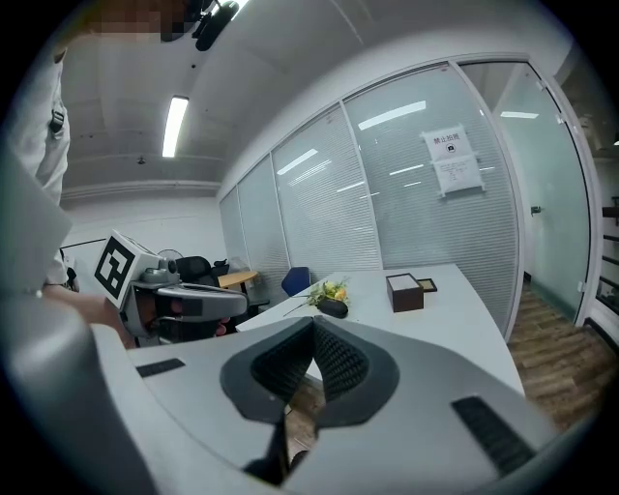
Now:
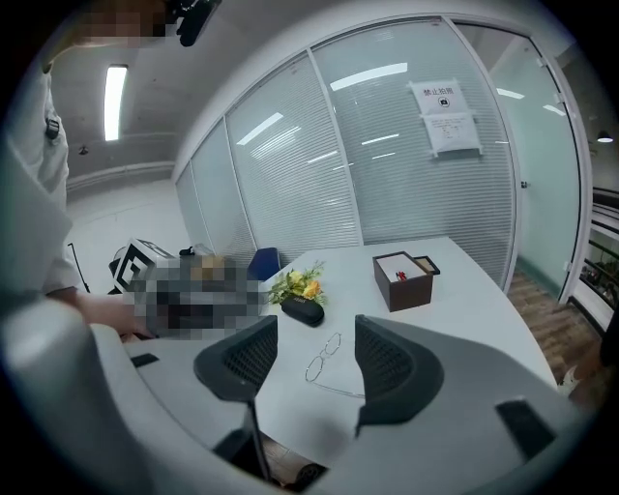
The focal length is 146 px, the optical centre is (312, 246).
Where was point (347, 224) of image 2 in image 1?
[370, 249]
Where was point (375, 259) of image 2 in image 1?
[387, 278]
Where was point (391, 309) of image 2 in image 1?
[394, 310]
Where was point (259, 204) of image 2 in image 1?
[296, 229]
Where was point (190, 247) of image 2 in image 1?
[225, 259]
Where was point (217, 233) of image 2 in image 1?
[254, 249]
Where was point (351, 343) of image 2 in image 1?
hidden
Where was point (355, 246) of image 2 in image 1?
[376, 269]
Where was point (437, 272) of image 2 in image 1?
[435, 289]
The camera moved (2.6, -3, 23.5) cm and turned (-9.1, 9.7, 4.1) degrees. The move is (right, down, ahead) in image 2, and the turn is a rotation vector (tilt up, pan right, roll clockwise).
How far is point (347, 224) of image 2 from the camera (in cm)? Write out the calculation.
Match in image 1: (370, 249)
Lens distortion: small
Corrected for the turn = (370, 249) rotated by (9.1, -9.7, -4.1) degrees = (343, 223)
Shift in x = 343 − 347 = -4 px, too small to triangulate
Depth by eye ≈ 99.7 cm
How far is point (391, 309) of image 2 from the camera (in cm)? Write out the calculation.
Match in image 1: (394, 310)
Lens distortion: too large to triangulate
Depth by eye ≈ 36.3 cm
